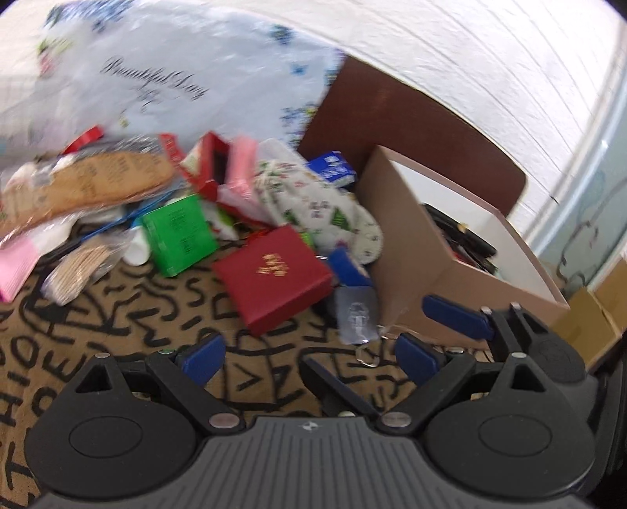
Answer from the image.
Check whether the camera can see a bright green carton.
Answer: Yes
